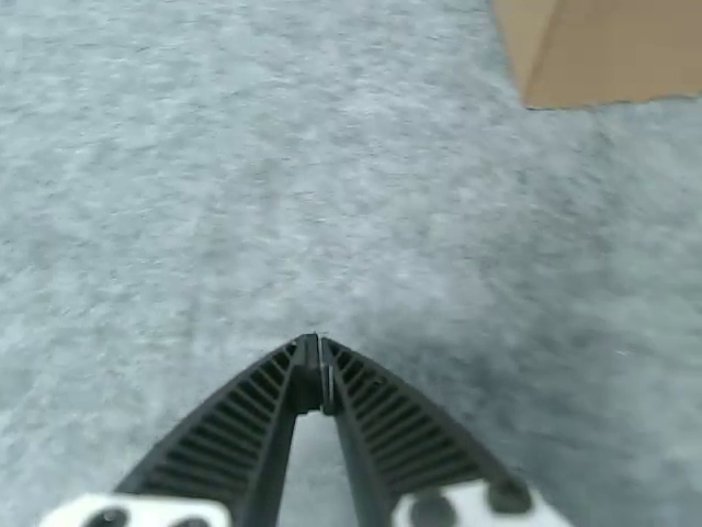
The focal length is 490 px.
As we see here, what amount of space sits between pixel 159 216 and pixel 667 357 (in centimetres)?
19.0

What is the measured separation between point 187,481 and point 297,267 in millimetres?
108

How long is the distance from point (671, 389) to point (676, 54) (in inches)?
4.79

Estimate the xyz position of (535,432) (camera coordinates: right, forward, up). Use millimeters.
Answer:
(59, 157, -53)

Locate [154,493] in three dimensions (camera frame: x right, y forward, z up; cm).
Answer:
(-3.1, 7.8, -3.6)

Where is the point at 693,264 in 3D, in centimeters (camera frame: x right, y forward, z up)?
(12.2, 17.5, 0.0)

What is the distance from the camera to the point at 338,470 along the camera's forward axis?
0.155 m

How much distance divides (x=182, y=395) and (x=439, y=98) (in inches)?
6.13

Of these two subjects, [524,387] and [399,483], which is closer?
[399,483]

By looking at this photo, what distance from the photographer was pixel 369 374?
11.4cm

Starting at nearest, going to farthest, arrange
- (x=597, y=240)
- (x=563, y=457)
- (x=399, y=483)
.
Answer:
(x=399, y=483)
(x=563, y=457)
(x=597, y=240)

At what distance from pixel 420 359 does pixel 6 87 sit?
0.746 feet

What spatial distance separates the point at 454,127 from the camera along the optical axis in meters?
0.205

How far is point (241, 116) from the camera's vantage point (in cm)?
21.4

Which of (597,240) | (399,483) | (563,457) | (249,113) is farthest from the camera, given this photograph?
(249,113)

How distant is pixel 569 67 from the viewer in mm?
187

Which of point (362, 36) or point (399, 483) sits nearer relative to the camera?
point (399, 483)

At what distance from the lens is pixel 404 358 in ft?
0.553

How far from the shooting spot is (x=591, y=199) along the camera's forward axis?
0.188 m

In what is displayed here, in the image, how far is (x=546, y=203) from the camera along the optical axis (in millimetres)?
188

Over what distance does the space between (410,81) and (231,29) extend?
91 millimetres

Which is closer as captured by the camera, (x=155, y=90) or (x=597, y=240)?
(x=597, y=240)

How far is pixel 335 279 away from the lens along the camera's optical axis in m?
0.182
